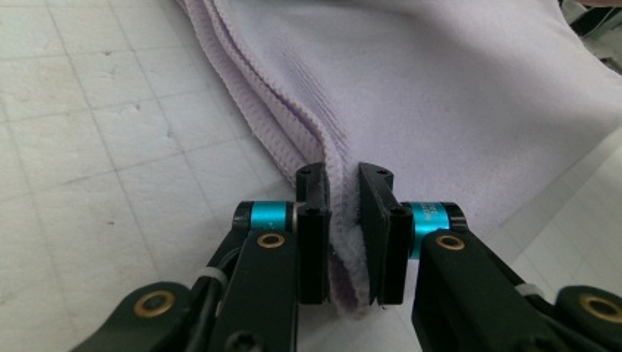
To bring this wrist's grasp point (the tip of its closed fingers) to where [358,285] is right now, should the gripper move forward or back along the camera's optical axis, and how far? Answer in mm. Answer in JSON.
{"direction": "back", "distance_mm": 28}

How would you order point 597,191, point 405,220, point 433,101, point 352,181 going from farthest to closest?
point 597,191, point 433,101, point 352,181, point 405,220

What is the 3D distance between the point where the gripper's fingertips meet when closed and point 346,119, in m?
0.03

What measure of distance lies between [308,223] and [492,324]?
1.53 inches

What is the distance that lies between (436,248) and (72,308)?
84 millimetres

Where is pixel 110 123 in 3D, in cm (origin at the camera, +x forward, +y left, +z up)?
(10.1, 6.4, 1.7)

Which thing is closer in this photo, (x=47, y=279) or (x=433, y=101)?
(x=47, y=279)

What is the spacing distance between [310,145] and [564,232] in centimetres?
15.7

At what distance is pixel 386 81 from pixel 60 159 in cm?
13.0

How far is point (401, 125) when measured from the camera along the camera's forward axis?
139 millimetres

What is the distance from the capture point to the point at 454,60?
0.18 m

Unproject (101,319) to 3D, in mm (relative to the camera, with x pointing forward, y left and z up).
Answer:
(76, 50, -34)

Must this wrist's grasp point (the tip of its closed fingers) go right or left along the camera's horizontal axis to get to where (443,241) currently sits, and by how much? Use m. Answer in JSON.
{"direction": "right", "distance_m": 0.020}

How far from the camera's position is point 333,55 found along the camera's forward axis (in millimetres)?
143

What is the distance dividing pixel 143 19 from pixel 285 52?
0.06m

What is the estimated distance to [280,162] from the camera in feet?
0.33

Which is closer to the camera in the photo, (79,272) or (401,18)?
(79,272)

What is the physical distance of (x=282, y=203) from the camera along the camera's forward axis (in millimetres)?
80

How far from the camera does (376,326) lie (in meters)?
0.10

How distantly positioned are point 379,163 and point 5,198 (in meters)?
0.11

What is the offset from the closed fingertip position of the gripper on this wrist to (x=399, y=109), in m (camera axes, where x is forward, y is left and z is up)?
(0.031, -0.031, 0.038)

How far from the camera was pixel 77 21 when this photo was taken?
0.12 metres

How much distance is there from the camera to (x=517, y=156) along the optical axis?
0.17 m

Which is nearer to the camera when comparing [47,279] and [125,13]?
[47,279]

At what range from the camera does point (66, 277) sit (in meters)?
0.08

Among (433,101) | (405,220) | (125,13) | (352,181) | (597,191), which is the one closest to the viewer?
(405,220)

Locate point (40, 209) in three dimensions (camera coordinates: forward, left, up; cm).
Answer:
(8.2, 7.0, -0.9)
